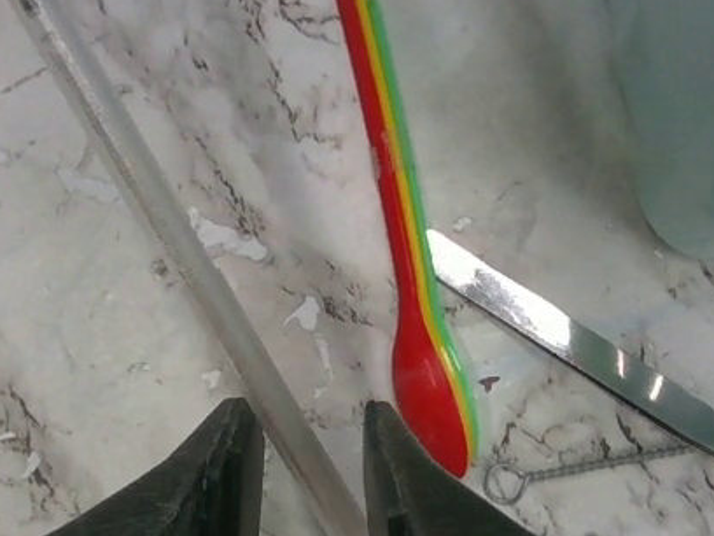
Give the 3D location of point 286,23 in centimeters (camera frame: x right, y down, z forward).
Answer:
(-1.9, -6.3, 20.2)

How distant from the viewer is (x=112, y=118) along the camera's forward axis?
0.653 feet

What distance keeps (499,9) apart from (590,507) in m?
0.12

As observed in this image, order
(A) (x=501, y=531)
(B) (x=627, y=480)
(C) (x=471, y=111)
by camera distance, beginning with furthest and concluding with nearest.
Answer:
(C) (x=471, y=111)
(B) (x=627, y=480)
(A) (x=501, y=531)

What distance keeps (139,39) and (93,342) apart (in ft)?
0.27

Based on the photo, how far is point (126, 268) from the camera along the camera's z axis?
190mm

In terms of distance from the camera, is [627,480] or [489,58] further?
[489,58]

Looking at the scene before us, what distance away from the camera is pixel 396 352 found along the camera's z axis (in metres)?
0.18

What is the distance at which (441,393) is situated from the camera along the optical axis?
17.4 cm

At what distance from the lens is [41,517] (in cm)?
17.7

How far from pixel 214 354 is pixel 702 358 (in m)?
0.12

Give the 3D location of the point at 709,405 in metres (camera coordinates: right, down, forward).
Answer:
(0.081, 0.032, 0.174)

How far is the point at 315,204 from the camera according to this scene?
0.625ft

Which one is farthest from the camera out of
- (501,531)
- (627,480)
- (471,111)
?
(471,111)

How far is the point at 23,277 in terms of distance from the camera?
0.625 feet

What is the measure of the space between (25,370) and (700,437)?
162 millimetres

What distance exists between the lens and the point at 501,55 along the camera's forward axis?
0.645ft

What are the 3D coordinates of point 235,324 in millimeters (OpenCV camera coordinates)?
(-30, 14, 185)

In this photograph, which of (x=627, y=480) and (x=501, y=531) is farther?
(x=627, y=480)

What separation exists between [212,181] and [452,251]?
0.06m

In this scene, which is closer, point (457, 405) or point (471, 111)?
point (457, 405)

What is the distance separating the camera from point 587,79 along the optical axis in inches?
7.63

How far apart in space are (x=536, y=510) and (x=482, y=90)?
103 mm
